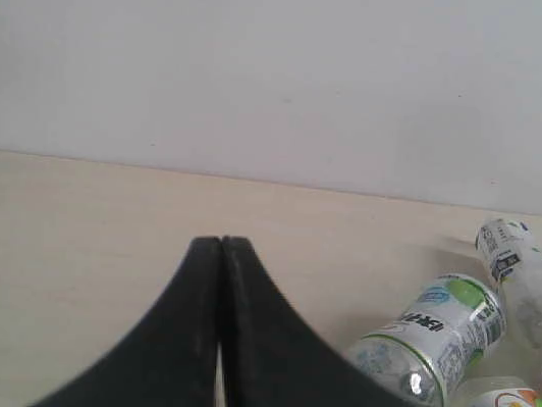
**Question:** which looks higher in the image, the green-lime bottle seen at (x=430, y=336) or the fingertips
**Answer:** the fingertips

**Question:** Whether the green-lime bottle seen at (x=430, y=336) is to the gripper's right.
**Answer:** yes

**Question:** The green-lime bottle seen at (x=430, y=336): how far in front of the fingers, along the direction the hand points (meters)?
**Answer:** 0.193

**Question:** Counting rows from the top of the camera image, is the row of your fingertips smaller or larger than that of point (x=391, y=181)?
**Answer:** larger

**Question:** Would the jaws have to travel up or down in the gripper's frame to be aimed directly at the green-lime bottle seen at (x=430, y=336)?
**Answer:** down

